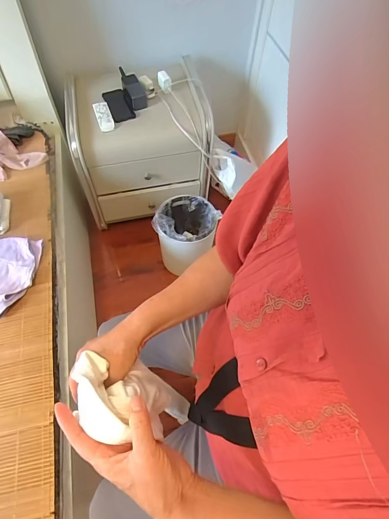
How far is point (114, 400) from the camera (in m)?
0.340
